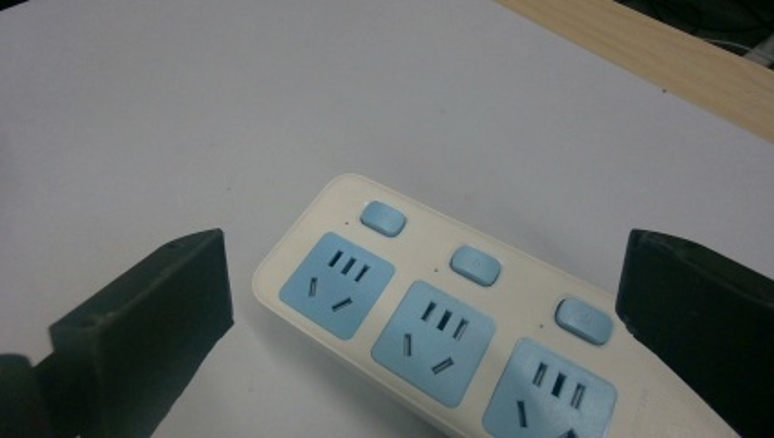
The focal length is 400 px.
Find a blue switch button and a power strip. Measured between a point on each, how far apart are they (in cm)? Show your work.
Blue switch button: at (581, 318), depth ≈ 13.8 cm
Power strip: at (488, 338), depth ≈ 13.8 cm
Gap across the image ≈ 3.4 cm
Depth gap = 13.8 - 13.8 = 0.0 cm
Distance = √(gap across the image² + depth gap²) = √(3.4² + 0.0²) = 3.4 cm
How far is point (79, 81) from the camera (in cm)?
27.1
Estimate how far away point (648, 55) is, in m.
0.269
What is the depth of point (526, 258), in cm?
15.4
